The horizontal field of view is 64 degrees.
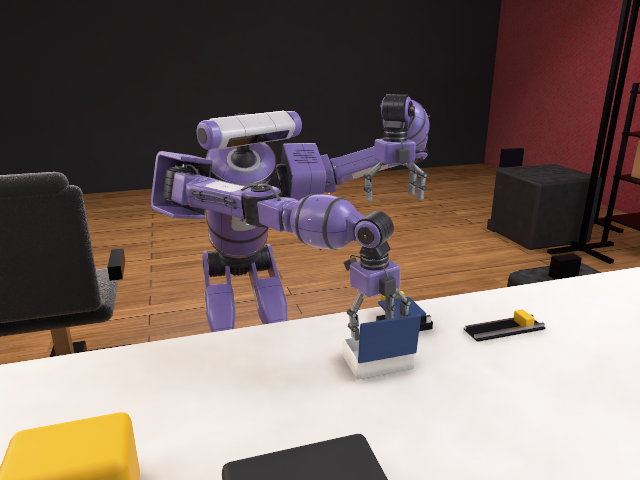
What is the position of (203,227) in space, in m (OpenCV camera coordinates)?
(-1.046, -0.112, 4.581)

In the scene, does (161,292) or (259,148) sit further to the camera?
(161,292)

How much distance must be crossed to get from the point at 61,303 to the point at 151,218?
3016 mm

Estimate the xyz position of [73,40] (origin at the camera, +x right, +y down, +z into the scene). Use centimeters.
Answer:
(-248.8, -201.3, 514.9)

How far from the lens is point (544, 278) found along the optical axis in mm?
2399

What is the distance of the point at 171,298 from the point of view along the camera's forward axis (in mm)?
3281

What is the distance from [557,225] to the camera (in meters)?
3.982

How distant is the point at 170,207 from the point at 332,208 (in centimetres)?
69.3

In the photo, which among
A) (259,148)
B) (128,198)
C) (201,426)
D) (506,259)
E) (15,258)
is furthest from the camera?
(128,198)

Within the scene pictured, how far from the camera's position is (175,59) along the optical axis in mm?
5476

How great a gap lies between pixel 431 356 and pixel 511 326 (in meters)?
0.284

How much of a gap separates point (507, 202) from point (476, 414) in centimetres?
337.6

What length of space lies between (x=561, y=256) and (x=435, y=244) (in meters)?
1.769

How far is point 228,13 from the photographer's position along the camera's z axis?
5.474 m

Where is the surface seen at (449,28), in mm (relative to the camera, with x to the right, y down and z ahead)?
(1583, -2585, 6236)

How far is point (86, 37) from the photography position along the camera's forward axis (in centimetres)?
517.2

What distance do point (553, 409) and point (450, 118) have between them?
235.81 inches

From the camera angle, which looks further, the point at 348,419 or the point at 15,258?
the point at 15,258

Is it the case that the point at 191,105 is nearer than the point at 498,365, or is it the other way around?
the point at 498,365

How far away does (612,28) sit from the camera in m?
4.824

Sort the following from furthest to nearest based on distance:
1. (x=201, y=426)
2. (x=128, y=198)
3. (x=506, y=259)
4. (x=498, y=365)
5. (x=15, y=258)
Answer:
(x=128, y=198) > (x=506, y=259) > (x=15, y=258) > (x=498, y=365) > (x=201, y=426)

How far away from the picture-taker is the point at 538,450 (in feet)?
3.282

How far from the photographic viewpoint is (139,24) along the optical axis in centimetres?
526.9
